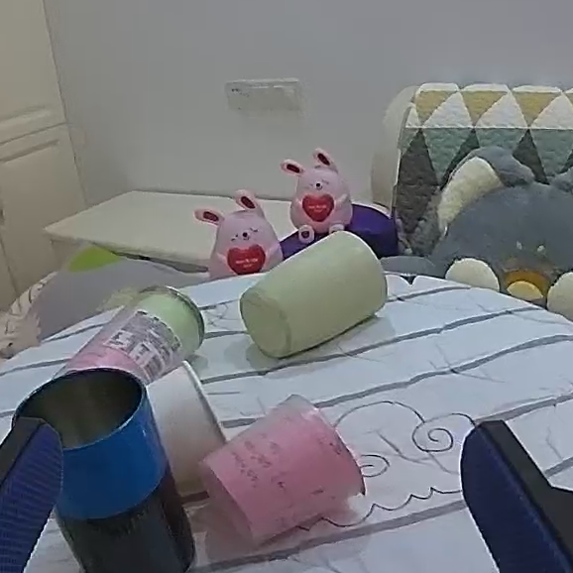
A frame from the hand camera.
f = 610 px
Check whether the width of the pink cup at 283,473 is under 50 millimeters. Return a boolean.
false
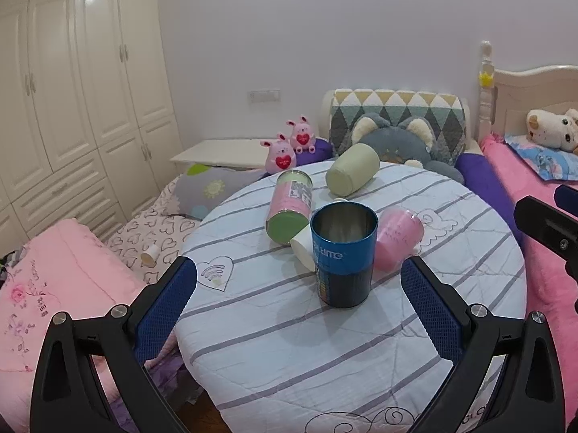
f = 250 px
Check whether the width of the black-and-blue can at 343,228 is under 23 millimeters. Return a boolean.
false
